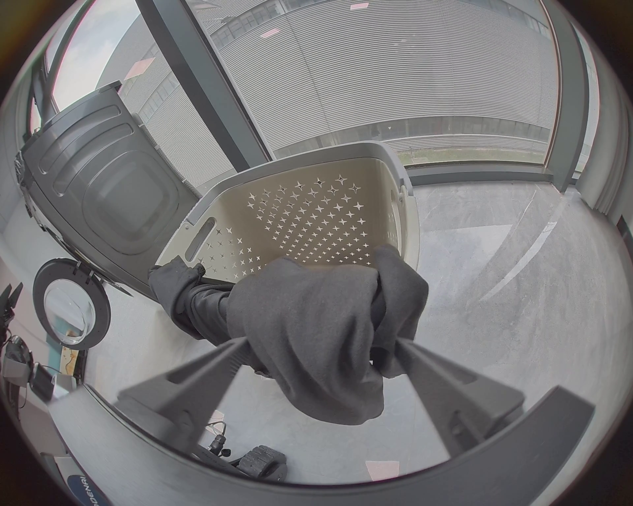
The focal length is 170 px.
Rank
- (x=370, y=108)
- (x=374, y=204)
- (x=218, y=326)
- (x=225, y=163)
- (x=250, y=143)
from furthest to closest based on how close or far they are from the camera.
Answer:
1. (x=225, y=163)
2. (x=250, y=143)
3. (x=370, y=108)
4. (x=374, y=204)
5. (x=218, y=326)

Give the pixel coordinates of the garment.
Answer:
[310, 330]

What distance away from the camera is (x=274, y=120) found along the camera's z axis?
0.551 meters

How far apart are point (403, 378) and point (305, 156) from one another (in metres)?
0.480

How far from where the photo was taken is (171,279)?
0.185 metres

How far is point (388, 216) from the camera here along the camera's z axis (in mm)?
250

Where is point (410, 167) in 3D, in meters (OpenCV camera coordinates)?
(0.393, -0.358, 0.628)

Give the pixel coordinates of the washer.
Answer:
(106,184)

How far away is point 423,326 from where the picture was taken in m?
0.347

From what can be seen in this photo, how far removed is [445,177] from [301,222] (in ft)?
2.079

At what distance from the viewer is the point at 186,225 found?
0.947 feet

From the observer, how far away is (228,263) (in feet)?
1.241

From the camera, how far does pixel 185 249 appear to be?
28.5 cm

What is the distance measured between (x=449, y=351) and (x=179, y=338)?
939 millimetres

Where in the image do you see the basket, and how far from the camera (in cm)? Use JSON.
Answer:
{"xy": [310, 204], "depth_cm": 34.0}

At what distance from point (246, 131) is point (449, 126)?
78.0 centimetres

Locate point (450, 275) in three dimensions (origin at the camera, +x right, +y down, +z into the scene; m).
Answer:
(0.360, 0.064, 0.389)

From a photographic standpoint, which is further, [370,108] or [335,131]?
[335,131]

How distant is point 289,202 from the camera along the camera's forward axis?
349 mm

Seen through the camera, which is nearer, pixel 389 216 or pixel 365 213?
pixel 389 216
